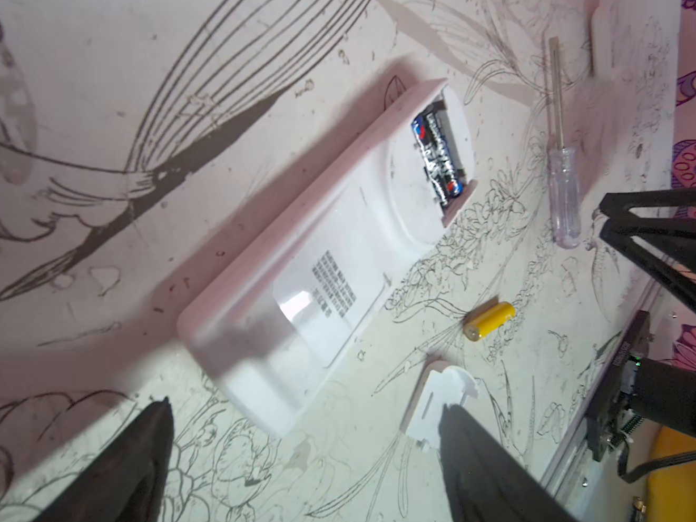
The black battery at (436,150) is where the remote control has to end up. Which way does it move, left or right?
right
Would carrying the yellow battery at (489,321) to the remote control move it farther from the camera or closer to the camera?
closer
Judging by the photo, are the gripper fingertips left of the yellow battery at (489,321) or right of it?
left
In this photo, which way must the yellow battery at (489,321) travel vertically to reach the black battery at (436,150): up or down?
up
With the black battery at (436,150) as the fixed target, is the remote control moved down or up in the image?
up
